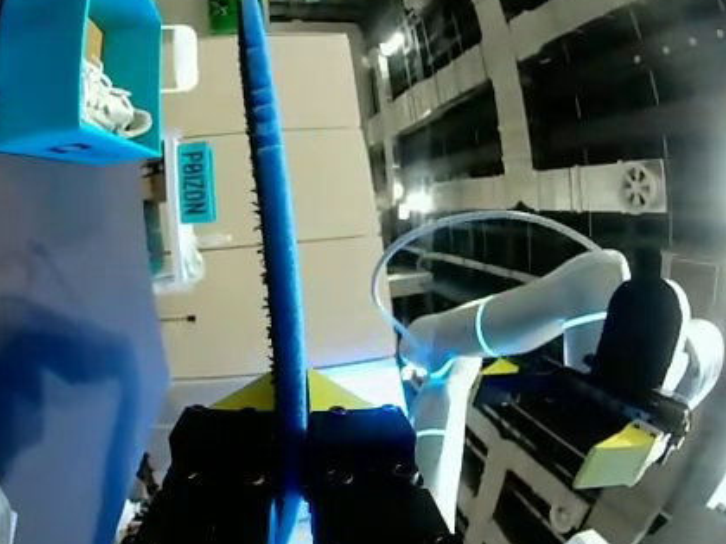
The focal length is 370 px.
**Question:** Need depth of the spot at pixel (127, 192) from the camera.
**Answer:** about 28.7 in

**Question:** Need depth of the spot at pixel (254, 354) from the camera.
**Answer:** about 85.5 in

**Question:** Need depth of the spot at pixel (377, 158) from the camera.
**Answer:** about 290.8 in

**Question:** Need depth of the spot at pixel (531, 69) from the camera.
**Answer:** about 156.8 in

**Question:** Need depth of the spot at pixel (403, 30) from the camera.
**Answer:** about 243.5 in

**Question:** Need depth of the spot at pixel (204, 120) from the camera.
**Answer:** about 84.4 in

